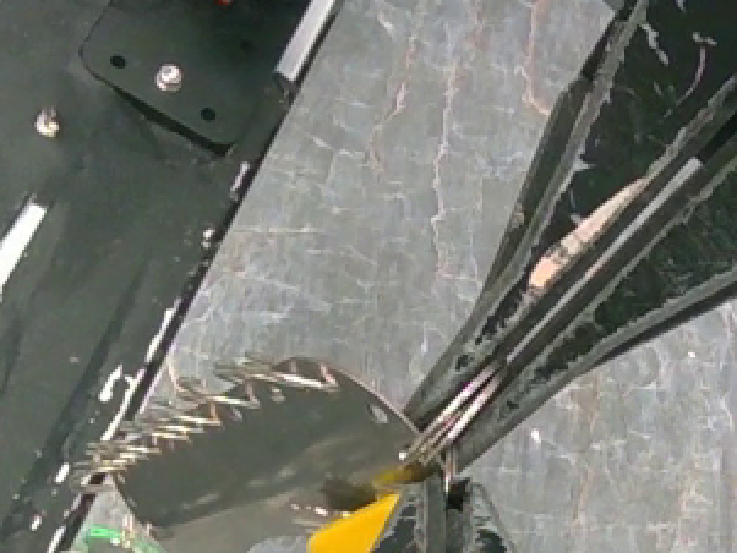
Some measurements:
Query: Which is closest to the camera between pixel 588,356 and pixel 500,11?
Result: pixel 588,356
Query: Which is closest to the camera between pixel 13,309 and pixel 654,422?
Result: pixel 13,309
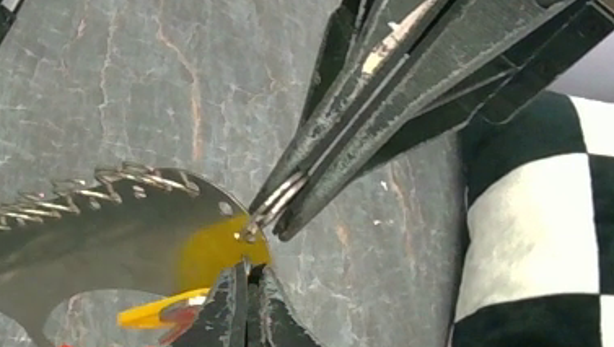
Query: Which is closest to the camera between pixel 290,126 and pixel 222,316?
Result: pixel 222,316
Query: Which is closest to the camera between pixel 92,165 and pixel 241,25?
Result: pixel 92,165
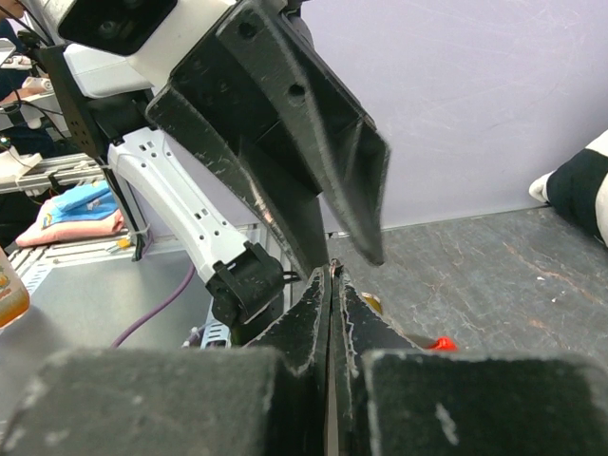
Query: Which is closest to the camera between pixel 436,187 and pixel 103,57?
Result: pixel 103,57
Query: Which is closest to the camera between pixel 587,251 and pixel 173,77?
Result: pixel 173,77
